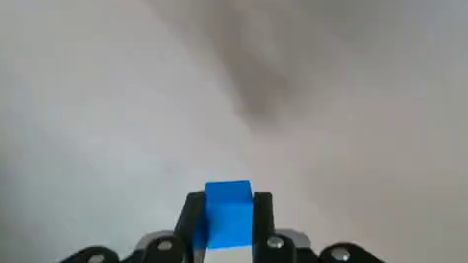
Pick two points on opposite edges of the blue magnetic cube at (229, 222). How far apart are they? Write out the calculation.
Actual size ≈ 2.3 cm
Opposite edges: (228, 182), (230, 246)
Size in the image = √((230 - 228)² + (246 - 182)²) = 64 px
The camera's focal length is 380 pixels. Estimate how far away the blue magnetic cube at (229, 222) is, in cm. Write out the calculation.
Depth = focal length × actual size / size in the image = 380 × 2.3 / 64 = 13.7 cm
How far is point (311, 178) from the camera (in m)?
0.218
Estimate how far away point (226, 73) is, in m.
0.207
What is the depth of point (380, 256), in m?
0.231
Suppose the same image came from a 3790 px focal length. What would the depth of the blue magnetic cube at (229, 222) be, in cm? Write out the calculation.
Depth = focal length × actual size / size in the image = 3790 × 2.3 / 64 = 136.2 cm
